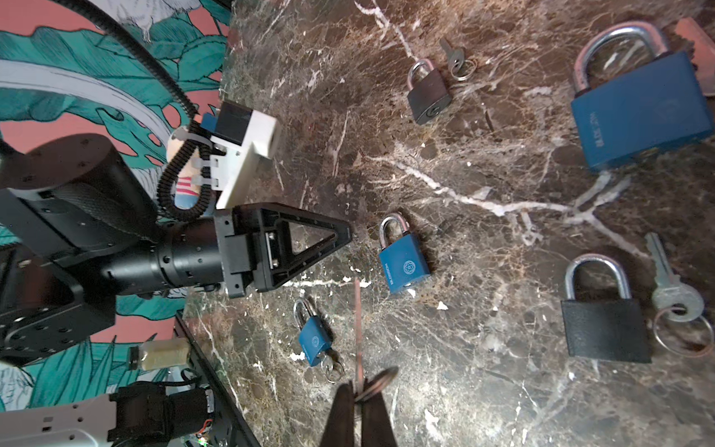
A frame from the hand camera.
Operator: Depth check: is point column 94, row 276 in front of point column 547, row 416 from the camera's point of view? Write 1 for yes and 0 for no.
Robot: 0
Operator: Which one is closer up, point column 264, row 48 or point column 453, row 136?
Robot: point column 453, row 136
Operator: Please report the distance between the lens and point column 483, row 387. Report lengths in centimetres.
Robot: 18.6 cm
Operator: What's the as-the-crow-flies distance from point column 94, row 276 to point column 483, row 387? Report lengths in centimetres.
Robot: 29.8 cm
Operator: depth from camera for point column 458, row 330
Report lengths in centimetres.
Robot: 20.3 cm
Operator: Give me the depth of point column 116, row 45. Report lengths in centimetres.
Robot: 57.9 cm
